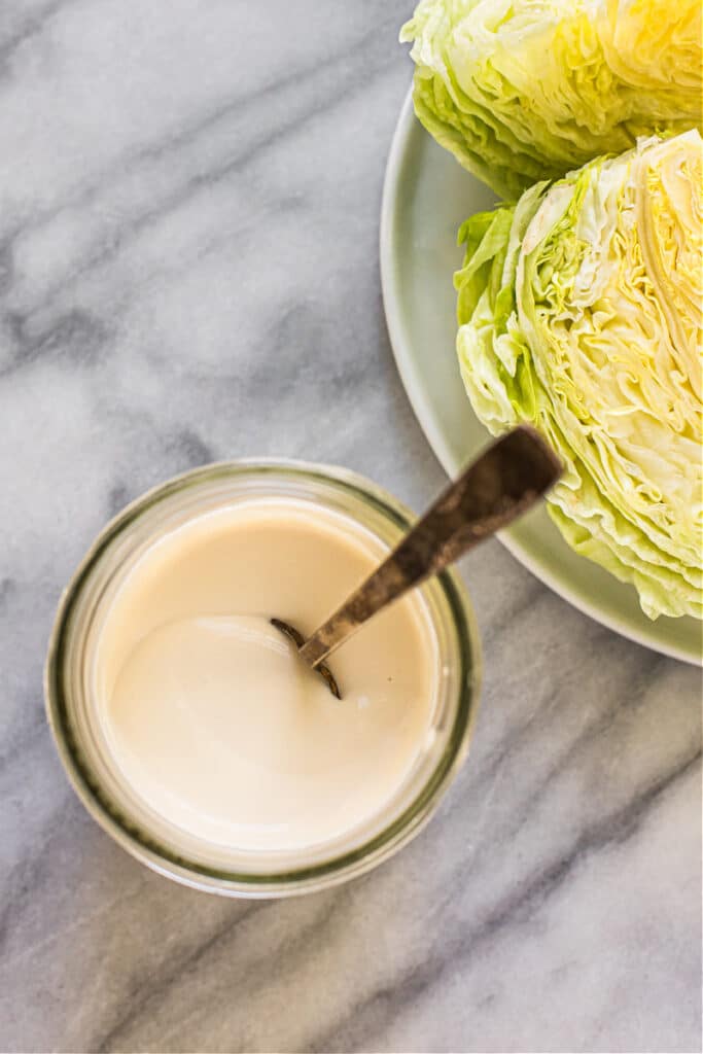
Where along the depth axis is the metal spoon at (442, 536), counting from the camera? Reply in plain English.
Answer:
Approximately 10.6 inches.
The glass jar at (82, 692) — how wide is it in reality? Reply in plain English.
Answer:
Around 3.7 inches, I'd say.
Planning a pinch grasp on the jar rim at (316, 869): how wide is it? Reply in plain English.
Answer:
That'd be about 3.7 inches.
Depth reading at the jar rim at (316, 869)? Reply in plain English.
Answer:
Roughly 13.5 inches from the viewpoint.
